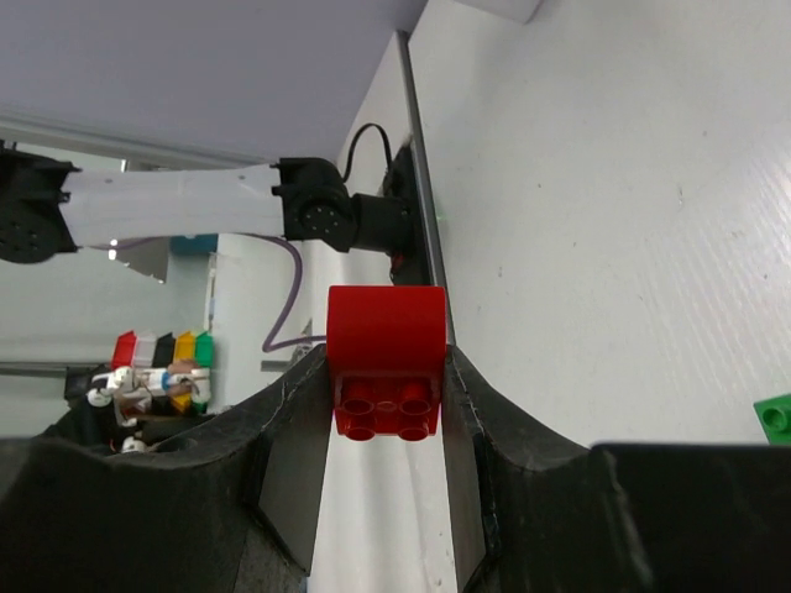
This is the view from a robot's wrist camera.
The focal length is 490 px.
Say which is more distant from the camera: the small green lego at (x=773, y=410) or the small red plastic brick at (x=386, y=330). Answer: the small green lego
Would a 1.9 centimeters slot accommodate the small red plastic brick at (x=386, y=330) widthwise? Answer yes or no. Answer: no
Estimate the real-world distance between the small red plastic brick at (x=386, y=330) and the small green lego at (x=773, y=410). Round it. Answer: about 0.16 meters
